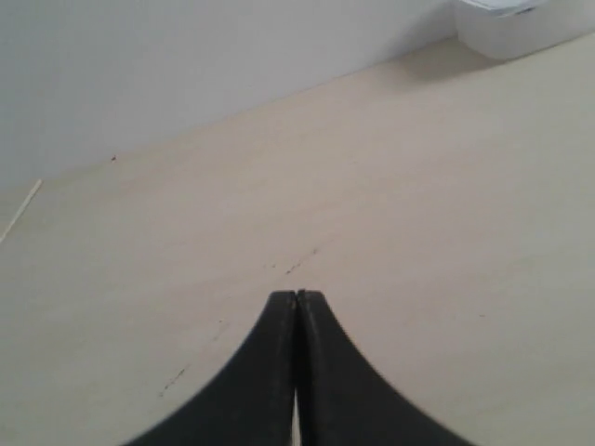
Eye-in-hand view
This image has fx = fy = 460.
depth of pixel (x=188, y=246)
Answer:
In camera coordinates, pixel (x=188, y=246) has a depth of 17.7 in.
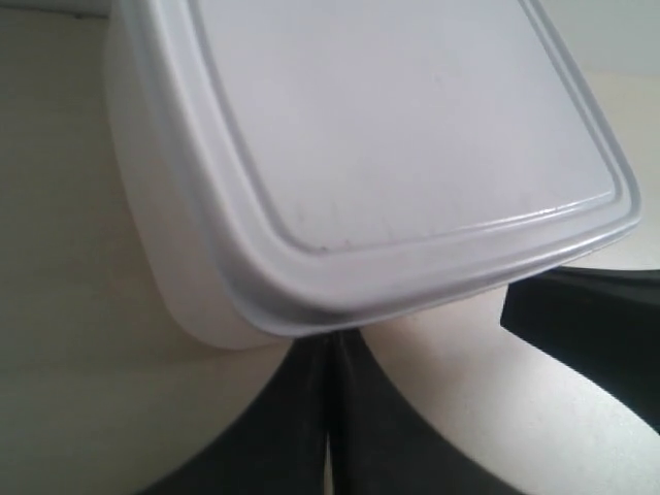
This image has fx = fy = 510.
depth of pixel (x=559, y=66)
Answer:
In camera coordinates, pixel (x=559, y=66) has a depth of 8.7 in.
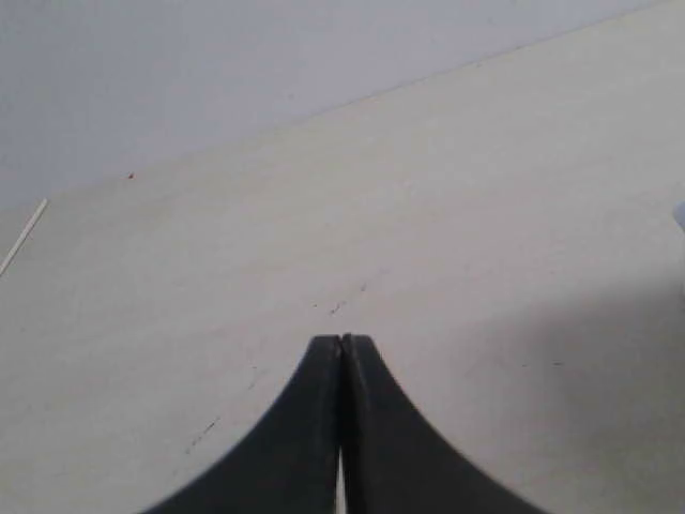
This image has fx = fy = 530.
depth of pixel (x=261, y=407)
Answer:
In camera coordinates, pixel (x=261, y=407) has a depth of 13.0 in.
